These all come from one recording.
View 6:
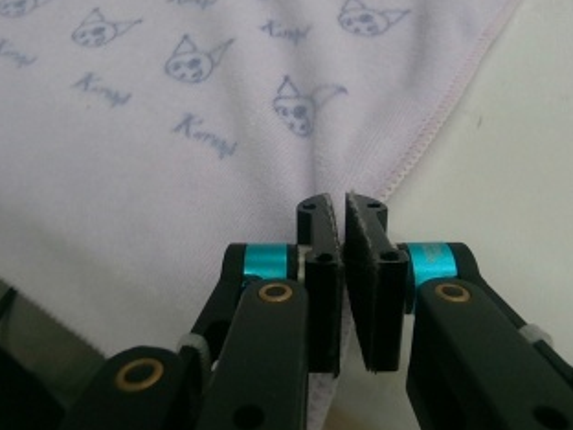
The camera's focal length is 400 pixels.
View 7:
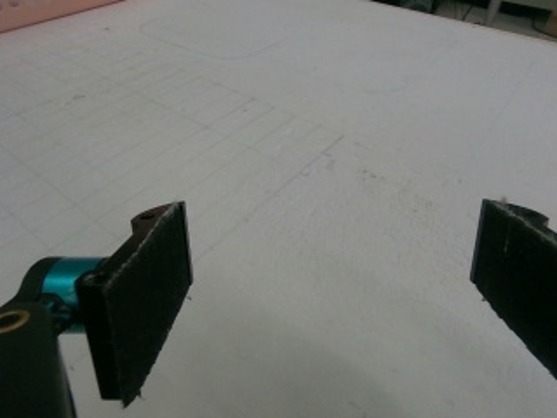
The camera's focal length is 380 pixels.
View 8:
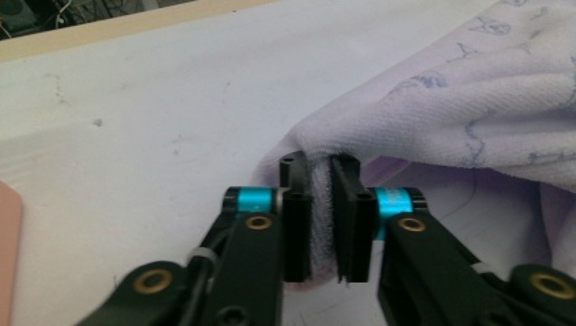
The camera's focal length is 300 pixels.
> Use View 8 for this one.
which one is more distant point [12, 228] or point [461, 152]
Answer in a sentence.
Point [12, 228] is the farther one.
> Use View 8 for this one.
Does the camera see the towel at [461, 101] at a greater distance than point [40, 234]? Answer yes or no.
No.
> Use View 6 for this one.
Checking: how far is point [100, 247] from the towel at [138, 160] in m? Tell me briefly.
Straight line: 0.034 metres.
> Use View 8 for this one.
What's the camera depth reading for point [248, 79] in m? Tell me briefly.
0.204 metres.
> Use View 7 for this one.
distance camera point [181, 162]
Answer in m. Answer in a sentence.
Its depth is about 0.227 metres.
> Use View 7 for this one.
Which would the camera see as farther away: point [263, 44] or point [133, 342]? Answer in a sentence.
Point [263, 44] lies farther out.
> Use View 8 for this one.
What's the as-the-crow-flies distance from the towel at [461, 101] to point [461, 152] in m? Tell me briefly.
Estimated: 0.020 metres.
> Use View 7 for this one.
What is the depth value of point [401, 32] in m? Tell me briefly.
Looks like 0.377 metres.
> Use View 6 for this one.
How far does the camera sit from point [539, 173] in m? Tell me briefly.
Depth: 0.121 metres.
